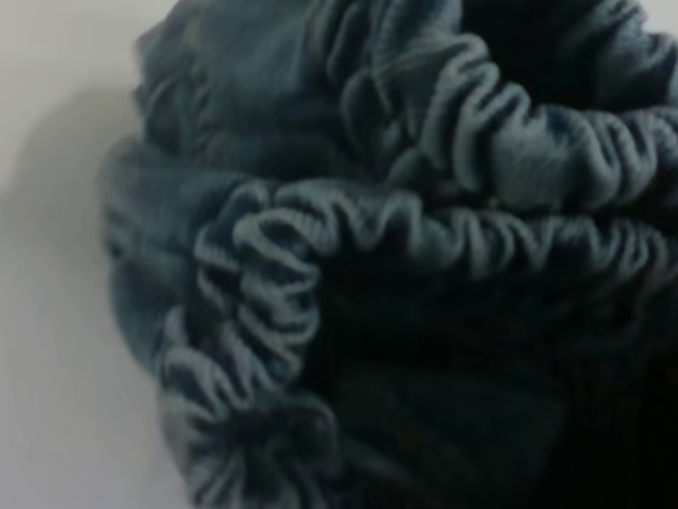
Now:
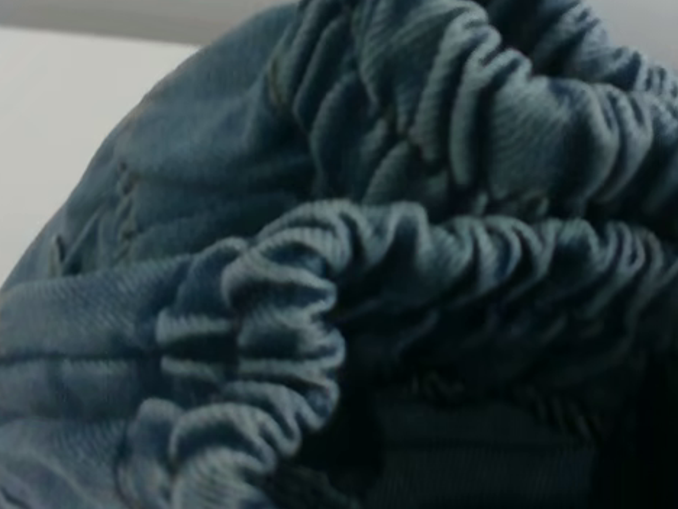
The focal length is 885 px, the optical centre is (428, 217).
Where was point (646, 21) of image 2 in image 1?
out of view
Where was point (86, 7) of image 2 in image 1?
out of view
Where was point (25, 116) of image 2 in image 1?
out of view
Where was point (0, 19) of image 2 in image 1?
out of view
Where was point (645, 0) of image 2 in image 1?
out of view
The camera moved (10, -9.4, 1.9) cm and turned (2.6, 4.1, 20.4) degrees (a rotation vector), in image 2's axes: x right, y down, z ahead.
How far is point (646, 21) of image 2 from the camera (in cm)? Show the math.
In image 1: out of view, so can't triangulate
Depth: about 64.5 cm
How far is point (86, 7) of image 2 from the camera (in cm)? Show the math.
In image 1: out of view, so can't triangulate
Depth: about 47.7 cm
